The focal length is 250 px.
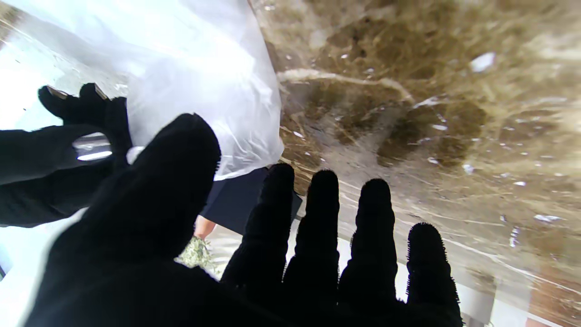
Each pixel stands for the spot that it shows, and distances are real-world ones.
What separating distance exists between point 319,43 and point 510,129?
0.232 feet

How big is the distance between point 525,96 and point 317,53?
6.5cm

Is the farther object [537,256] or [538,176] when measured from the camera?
[537,256]

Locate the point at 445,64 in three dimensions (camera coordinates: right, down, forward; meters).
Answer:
(0.045, -0.030, 0.073)

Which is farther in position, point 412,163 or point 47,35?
point 47,35

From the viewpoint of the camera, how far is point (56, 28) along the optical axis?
0.621 ft

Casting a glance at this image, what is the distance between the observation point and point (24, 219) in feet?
0.499

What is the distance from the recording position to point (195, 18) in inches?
4.04

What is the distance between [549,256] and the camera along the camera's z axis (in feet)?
0.516

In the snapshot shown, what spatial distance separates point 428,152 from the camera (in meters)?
0.116

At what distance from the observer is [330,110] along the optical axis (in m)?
0.121

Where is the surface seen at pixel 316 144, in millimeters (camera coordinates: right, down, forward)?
(15, -15, 165)

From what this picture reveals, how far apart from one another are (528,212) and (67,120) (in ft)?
0.994

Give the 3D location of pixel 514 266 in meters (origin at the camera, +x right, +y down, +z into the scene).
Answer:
(0.186, 0.083, 0.205)

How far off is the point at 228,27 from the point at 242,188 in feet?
0.591

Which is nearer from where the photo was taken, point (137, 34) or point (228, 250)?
point (137, 34)

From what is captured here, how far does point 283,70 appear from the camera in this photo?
0.109m

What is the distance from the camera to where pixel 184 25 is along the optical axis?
11.0 cm

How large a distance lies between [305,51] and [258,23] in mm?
20

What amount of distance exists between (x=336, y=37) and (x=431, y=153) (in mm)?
71

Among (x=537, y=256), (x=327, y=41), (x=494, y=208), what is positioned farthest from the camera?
(x=537, y=256)

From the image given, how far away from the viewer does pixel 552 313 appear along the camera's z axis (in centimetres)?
29.6

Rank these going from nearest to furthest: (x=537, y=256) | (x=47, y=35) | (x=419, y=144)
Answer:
1. (x=419, y=144)
2. (x=537, y=256)
3. (x=47, y=35)
